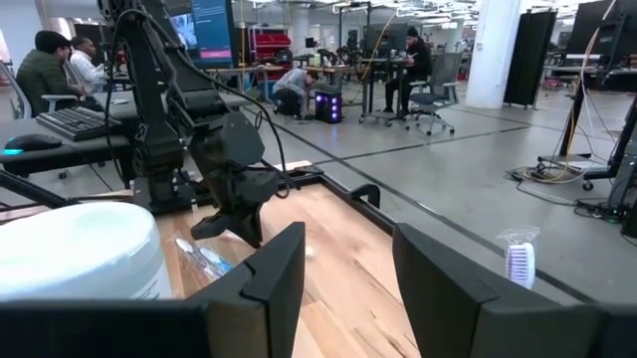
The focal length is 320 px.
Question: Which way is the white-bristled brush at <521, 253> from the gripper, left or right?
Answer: Right.

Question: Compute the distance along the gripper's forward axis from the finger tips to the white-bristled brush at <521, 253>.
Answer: Roughly 10 cm.

